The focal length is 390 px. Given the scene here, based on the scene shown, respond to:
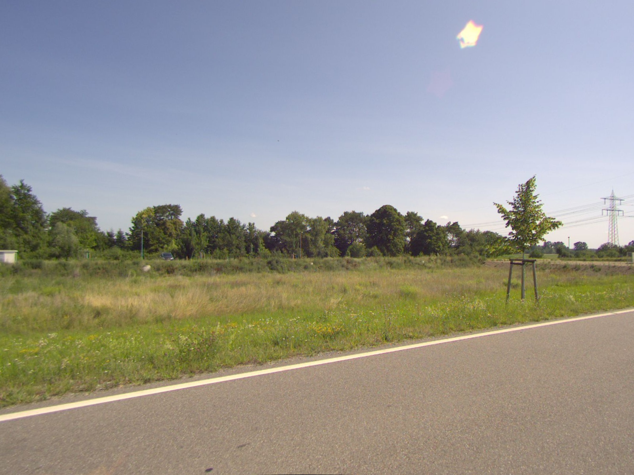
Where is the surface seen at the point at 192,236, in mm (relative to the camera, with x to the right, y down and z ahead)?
(-21760, -131, 67790)

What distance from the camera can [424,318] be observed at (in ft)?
25.5

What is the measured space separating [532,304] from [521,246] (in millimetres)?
4000

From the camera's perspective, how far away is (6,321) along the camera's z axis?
16304 mm

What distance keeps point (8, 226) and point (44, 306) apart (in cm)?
5773

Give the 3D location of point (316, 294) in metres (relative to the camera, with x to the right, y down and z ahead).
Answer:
(-0.02, 3.88, 27.83)

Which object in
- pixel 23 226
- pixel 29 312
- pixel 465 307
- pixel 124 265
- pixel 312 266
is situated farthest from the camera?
pixel 23 226

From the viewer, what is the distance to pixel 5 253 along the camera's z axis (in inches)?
1938

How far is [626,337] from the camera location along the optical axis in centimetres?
639

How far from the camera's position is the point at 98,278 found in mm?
36178

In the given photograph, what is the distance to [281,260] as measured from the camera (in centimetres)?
5660

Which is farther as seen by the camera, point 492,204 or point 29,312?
point 29,312

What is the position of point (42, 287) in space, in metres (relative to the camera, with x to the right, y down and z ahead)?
(-18.99, 3.37, 26.52)

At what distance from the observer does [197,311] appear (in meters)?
20.8

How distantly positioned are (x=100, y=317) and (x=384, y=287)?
19788 mm

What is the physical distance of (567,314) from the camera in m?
8.34

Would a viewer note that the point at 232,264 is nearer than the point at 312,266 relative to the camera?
Yes

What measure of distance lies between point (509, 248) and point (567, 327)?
6.38 meters

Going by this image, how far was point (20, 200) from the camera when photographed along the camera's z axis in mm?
63368

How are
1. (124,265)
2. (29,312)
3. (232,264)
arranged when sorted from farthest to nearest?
(232,264)
(124,265)
(29,312)

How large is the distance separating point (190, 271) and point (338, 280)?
67.3 feet

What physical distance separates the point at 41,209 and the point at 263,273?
46172 mm

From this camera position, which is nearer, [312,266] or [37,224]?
[312,266]
